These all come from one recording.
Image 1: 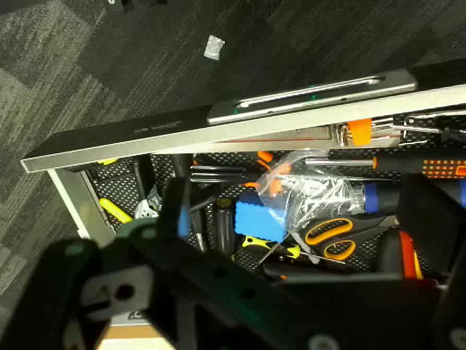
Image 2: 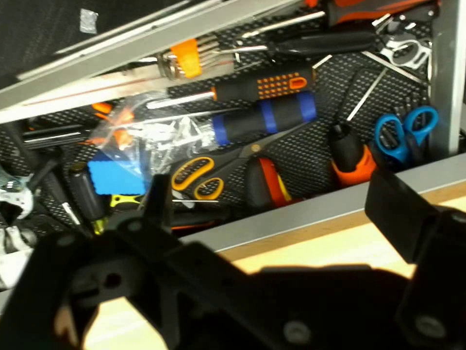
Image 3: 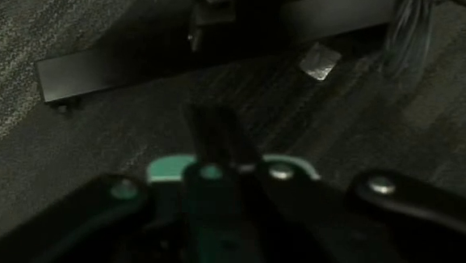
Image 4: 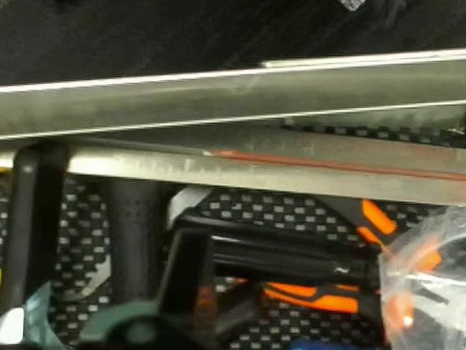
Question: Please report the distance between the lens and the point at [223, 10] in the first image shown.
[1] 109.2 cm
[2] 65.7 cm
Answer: 1

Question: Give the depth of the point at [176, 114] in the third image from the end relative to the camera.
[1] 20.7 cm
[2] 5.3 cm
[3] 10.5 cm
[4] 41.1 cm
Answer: 4

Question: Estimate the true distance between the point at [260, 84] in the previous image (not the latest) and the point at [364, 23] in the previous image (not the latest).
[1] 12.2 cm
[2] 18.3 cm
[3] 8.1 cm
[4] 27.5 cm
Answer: 2

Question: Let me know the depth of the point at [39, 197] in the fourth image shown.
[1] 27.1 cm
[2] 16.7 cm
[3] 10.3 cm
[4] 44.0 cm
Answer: 1

